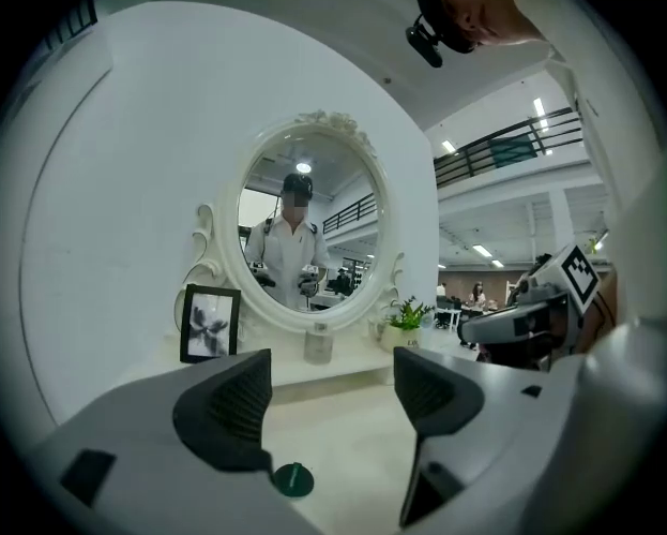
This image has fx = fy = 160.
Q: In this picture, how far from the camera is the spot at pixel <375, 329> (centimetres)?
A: 50.1 centimetres
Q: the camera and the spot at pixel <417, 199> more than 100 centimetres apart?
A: No
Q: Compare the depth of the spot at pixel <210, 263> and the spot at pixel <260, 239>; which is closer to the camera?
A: The spot at pixel <210, 263>
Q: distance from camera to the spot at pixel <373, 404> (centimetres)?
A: 31.4 centimetres
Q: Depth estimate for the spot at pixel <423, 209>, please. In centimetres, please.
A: 70.8 centimetres
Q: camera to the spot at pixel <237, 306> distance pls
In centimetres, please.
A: 30.0 centimetres
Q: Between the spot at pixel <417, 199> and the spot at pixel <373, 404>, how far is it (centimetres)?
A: 80.5 centimetres
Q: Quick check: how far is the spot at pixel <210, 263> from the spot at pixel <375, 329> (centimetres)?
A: 49.9 centimetres
